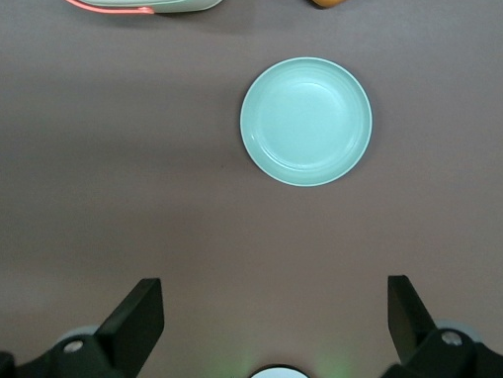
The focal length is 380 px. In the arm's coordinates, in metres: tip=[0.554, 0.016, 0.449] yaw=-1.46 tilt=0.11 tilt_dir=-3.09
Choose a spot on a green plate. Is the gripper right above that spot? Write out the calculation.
Green plate: pixel (306, 120)
Where the gripper would land: (299, 106)
Offset right in the image ≈ 0.011 m
Offset up in the image ≈ -0.022 m
Image right, in the arm's axes = (cos(yaw), sin(yaw)) = (cos(-1.46), sin(-1.46)) = (0.111, -0.994)
Image up, in the arm's axes = (-sin(yaw), cos(yaw)) = (0.994, 0.111)
Move = offset right · image right + offset up · image up = 0.011 · (0.111, -0.994) + (-0.022) · (0.994, 0.111) = (-0.021, -0.013) m
Goal = tip + move = (0.554, 0.016) + (-0.021, -0.013) = (0.533, 0.003) m
Length of the move = √((-0.021)² + (-0.013)²) = 0.025 m
Lined up (within 0.02 m)? 0.025 ≥ 0.02, so no
